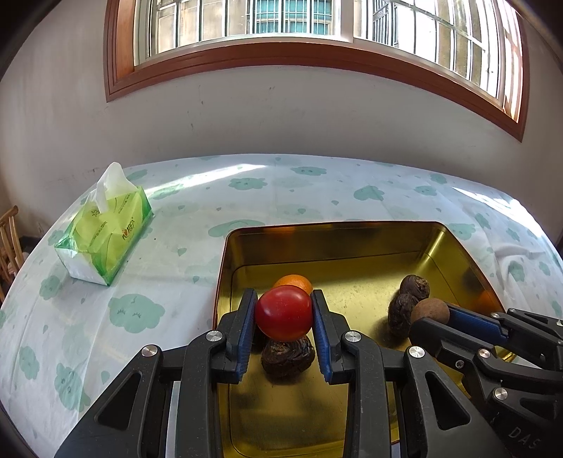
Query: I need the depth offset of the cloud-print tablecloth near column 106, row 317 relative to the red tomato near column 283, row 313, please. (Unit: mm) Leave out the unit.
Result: 55
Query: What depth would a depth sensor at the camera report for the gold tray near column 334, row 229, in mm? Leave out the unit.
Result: 195
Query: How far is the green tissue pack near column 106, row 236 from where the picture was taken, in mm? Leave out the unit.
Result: 180
